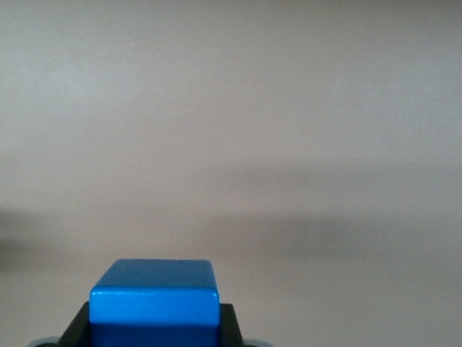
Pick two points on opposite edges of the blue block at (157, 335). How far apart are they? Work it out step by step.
Actual span ≈ 5.0 cm
Edges: (91, 335), (219, 335)
Span in pixels = 219 − 91 = 128 px
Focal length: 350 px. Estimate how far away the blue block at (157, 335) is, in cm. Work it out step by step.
Depth = focal length × actual span ÷ span in pixels = 350 × 5.0 ÷ 128 = 13.7 cm
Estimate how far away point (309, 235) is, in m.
0.46
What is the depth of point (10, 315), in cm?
50.2
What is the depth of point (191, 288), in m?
0.14
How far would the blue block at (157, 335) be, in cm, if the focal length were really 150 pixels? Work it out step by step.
Depth = focal length × actual span ÷ span in pixels = 150 × 5.0 ÷ 128 = 5.9 cm
